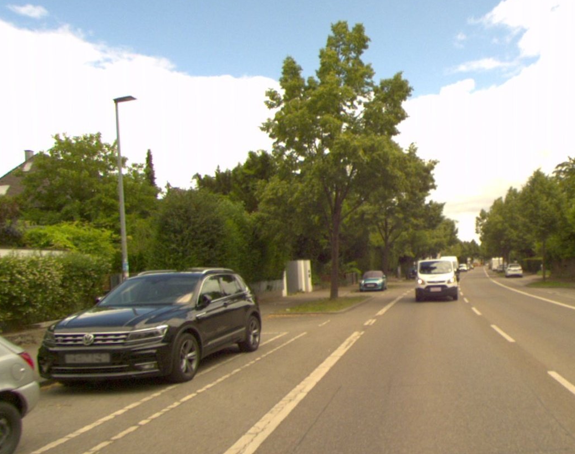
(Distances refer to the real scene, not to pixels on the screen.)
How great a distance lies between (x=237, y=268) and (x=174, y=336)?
13.7 m

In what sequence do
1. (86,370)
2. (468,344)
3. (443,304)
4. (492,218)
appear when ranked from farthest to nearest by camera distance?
(492,218), (443,304), (468,344), (86,370)

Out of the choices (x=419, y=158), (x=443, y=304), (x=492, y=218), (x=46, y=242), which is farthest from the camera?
(x=492, y=218)

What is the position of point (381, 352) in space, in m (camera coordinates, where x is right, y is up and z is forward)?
(1.92, -2.53, 9.86)

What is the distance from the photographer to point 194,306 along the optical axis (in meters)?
8.43

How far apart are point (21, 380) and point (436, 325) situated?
10.8 m

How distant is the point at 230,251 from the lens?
20909mm

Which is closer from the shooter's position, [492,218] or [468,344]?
[468,344]

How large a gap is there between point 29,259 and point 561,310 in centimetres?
1501

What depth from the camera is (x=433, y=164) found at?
20.8m

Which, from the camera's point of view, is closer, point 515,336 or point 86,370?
point 86,370

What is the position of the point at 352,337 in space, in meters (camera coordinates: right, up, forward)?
(1.66, -2.73, 12.37)

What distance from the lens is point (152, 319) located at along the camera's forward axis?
792cm

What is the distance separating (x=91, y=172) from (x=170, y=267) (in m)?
25.9

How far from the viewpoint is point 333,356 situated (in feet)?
32.4

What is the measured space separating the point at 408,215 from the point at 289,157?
1943 centimetres

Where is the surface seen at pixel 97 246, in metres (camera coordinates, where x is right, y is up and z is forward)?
(-4.75, -0.60, 15.36)

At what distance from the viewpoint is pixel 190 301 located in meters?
8.48

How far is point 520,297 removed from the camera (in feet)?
74.5

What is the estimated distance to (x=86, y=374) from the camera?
7134 millimetres

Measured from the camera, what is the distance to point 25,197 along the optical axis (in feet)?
135

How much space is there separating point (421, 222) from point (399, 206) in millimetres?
2307

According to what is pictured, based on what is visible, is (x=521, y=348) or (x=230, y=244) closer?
(x=521, y=348)
